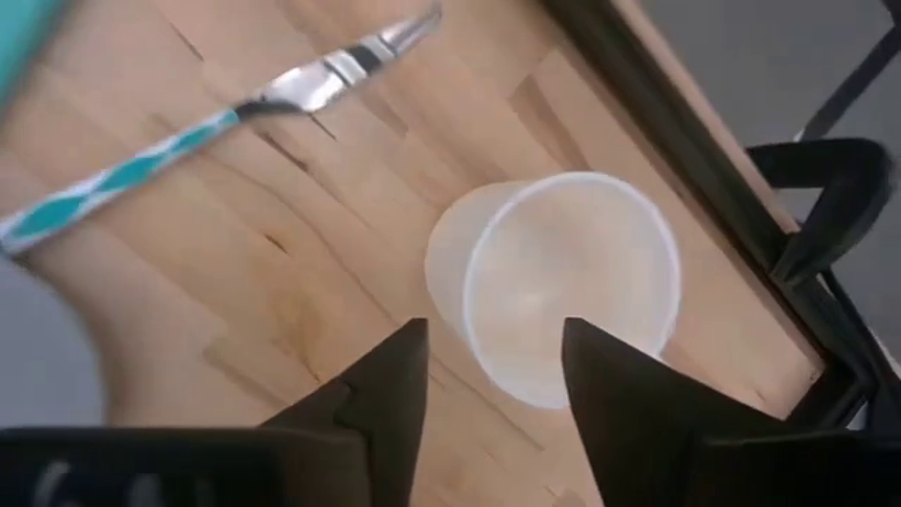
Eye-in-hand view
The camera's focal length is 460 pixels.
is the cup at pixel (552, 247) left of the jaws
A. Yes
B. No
B
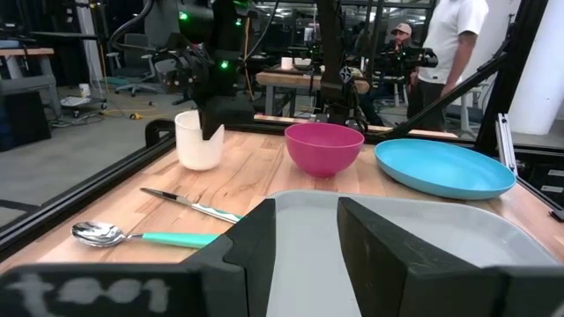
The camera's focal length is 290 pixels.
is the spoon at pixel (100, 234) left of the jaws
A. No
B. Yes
B
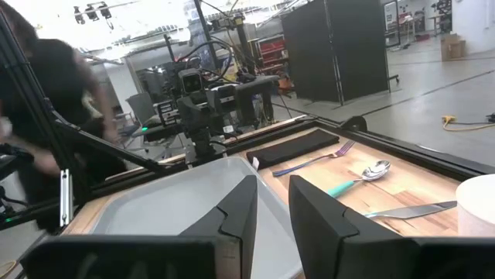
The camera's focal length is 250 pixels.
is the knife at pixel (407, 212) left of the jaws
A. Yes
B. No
B
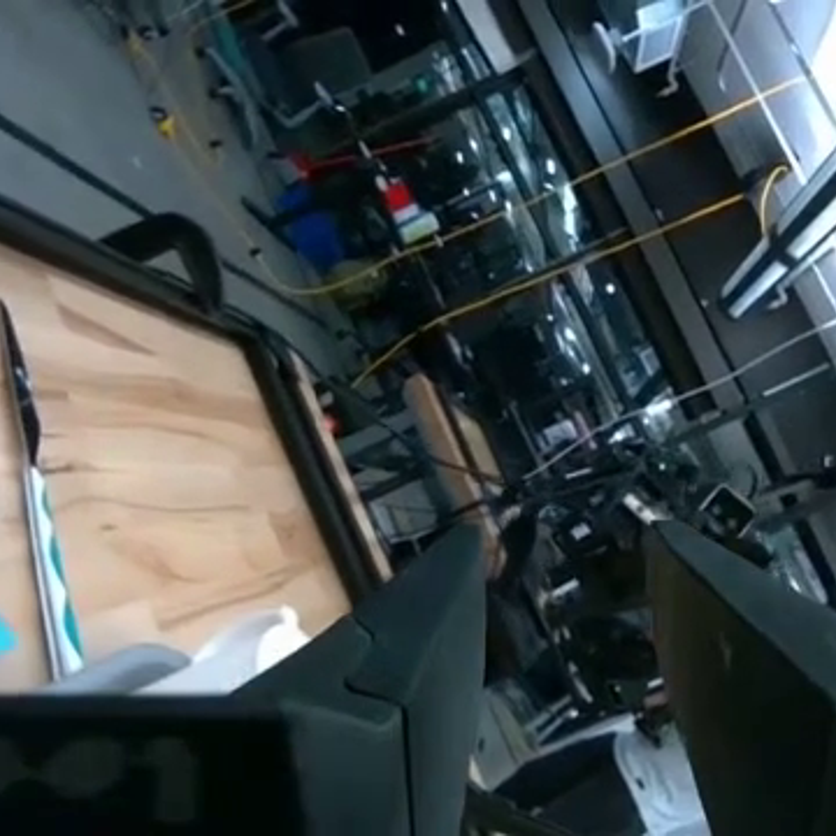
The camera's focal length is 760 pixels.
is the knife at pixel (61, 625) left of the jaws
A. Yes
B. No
A
